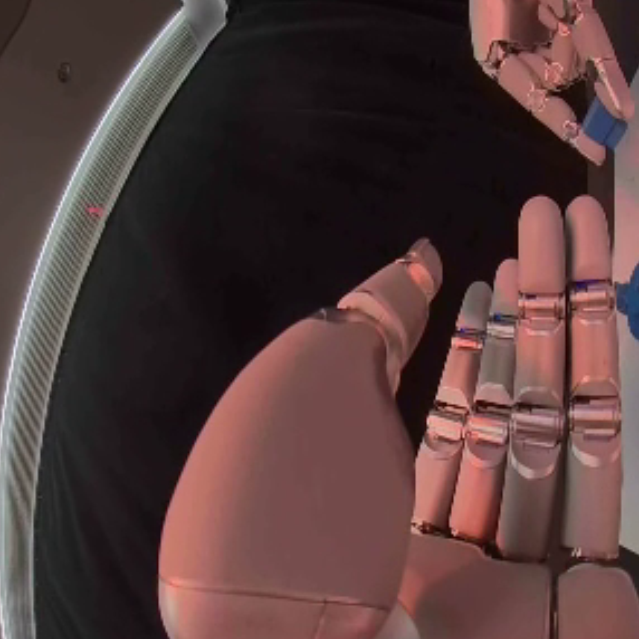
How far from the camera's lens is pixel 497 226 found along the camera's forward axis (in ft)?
1.922

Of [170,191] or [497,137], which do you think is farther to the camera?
[170,191]

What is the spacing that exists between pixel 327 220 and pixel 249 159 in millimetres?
302

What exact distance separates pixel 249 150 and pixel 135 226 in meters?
0.418

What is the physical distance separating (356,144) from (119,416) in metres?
0.854

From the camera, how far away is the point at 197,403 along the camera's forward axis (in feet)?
2.275

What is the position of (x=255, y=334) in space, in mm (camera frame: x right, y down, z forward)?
(-143, 25, 689)

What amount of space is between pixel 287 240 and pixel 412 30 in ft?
2.309

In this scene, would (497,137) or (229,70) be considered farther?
(229,70)

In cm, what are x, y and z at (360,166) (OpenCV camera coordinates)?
(9.1, -30.1, 71.7)

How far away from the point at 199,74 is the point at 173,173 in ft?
1.284

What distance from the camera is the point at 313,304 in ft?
2.175

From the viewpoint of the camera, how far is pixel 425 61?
756 mm

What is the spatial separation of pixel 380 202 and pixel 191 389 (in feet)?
1.853

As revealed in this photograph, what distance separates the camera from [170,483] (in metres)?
0.668

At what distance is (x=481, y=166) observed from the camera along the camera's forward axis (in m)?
0.631

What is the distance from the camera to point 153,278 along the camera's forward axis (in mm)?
823

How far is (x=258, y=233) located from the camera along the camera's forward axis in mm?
751

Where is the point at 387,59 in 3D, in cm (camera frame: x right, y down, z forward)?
(17.0, -63.5, 79.2)

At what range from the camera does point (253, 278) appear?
724 millimetres
